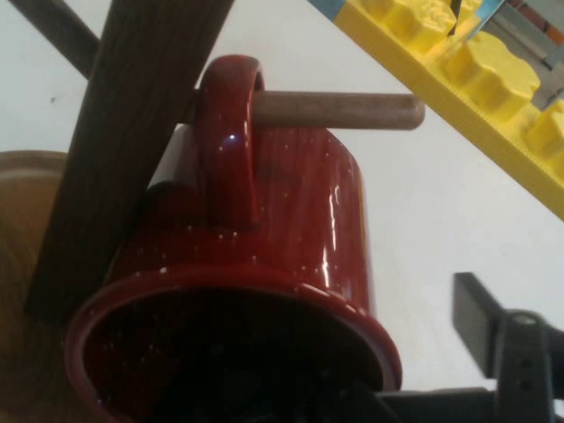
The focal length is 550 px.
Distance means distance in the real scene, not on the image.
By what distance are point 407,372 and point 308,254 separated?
0.627 feet

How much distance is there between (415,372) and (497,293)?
11.0cm

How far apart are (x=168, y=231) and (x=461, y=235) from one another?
304mm

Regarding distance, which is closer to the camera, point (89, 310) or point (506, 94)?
point (89, 310)

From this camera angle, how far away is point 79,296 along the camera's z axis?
8.04 inches

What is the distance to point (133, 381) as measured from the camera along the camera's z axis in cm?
18.7

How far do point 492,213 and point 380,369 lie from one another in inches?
12.65

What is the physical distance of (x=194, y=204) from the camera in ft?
0.502

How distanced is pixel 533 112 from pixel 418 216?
0.523 m

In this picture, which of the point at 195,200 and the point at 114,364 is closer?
the point at 195,200

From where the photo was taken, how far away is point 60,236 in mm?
178

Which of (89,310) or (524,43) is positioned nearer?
(89,310)

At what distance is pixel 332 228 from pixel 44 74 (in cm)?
23.2

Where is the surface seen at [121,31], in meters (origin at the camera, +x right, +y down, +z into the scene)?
(-0.035, -0.040, 0.122)

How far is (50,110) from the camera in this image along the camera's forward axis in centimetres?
30.2

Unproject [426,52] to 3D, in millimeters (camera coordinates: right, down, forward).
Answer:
(201, -220, 765)

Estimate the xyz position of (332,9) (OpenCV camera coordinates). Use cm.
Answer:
(7.0, -28.0, 76.4)

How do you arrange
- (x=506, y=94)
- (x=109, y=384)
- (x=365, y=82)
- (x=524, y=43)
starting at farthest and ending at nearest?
(x=524, y=43)
(x=506, y=94)
(x=365, y=82)
(x=109, y=384)

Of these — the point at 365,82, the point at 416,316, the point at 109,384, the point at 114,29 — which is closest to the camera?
the point at 114,29

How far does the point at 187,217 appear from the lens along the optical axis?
0.493 feet

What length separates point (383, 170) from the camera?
410 mm

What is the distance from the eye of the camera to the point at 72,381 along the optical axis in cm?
16.8

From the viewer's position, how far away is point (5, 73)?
0.302m
